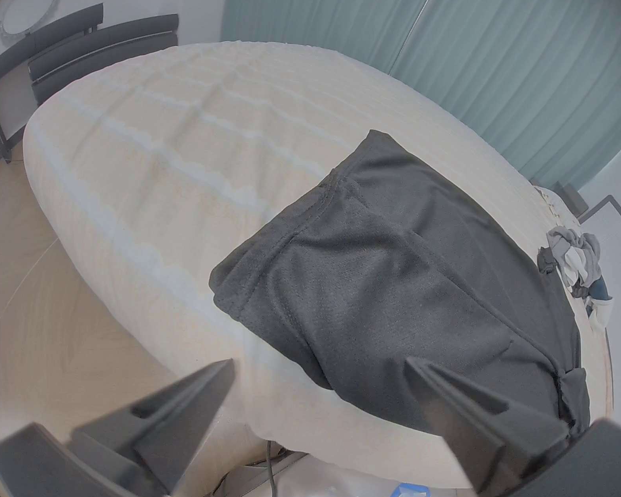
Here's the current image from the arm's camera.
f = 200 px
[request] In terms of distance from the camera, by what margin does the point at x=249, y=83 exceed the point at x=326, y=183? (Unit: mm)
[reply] 101 mm.
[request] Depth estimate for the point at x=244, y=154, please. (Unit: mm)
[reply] 177 mm.
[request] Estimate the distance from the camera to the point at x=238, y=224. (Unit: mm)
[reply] 136 mm.
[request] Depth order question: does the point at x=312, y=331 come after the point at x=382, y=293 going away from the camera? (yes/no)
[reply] No.
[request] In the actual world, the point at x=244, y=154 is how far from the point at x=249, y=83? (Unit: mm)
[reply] 214 mm.
